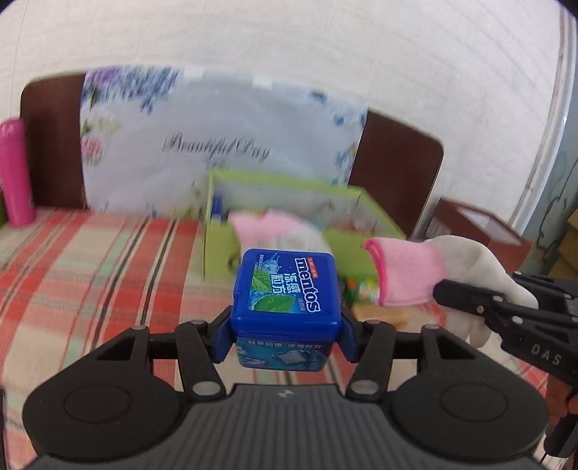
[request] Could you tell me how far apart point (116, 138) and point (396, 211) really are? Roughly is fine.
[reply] Around 549 millimetres.
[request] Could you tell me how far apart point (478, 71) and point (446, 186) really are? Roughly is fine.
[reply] Around 302 millimetres.
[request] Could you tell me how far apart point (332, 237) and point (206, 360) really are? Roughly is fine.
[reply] Around 271 millimetres.
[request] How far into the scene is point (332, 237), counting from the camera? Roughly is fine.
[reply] Estimated at 328 millimetres.
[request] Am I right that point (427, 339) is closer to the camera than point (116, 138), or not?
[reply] yes
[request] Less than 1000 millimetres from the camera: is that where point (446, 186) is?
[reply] yes
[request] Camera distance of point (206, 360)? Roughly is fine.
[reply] Point (206, 360) sits about 73 millimetres away.
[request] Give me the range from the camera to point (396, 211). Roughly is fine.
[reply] Somewhere near 532 millimetres.
